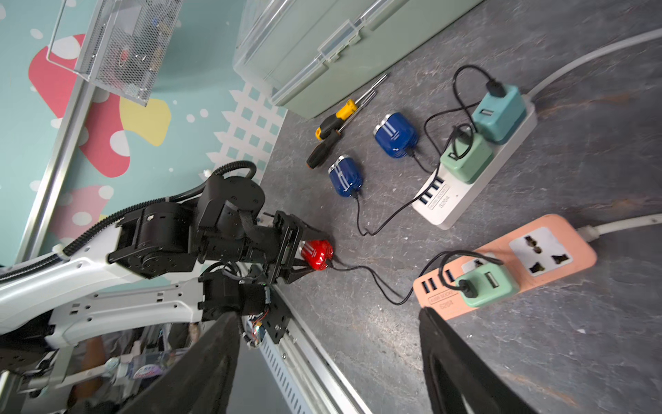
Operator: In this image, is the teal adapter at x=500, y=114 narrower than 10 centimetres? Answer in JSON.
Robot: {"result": true}
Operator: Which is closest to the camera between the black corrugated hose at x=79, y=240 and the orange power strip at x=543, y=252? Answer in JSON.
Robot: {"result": "orange power strip"}
